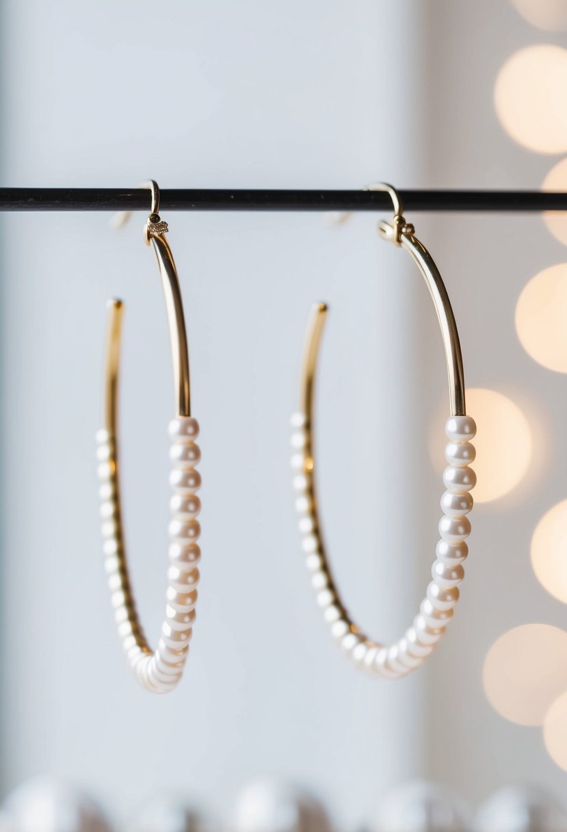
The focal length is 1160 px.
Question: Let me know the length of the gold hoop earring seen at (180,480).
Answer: 52 millimetres

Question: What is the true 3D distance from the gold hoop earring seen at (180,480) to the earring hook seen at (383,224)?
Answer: 38 millimetres

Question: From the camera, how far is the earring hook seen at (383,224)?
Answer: 131 millimetres

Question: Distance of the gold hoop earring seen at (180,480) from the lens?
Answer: 117 millimetres

